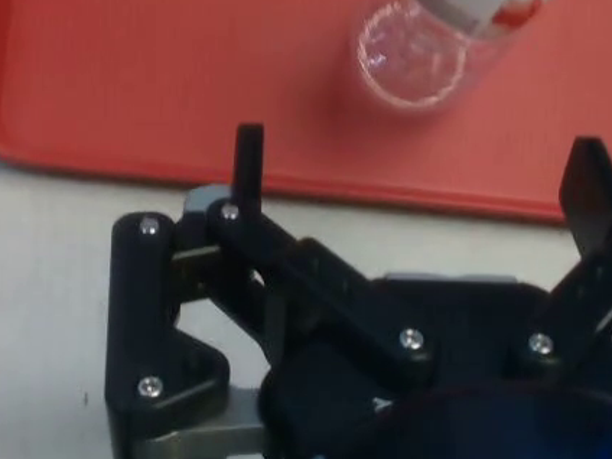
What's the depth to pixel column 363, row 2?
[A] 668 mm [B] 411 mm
B
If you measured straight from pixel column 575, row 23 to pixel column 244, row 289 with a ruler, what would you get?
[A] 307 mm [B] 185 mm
A
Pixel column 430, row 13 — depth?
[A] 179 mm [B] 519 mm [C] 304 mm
C
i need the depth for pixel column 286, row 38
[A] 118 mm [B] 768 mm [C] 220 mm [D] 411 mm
D
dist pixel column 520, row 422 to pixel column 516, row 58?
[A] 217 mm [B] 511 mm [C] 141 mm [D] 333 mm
D
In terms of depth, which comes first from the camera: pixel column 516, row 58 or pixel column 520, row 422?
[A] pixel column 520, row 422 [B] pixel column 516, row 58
A
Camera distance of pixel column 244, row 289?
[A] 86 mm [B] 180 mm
B
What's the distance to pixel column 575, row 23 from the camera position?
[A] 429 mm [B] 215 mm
A
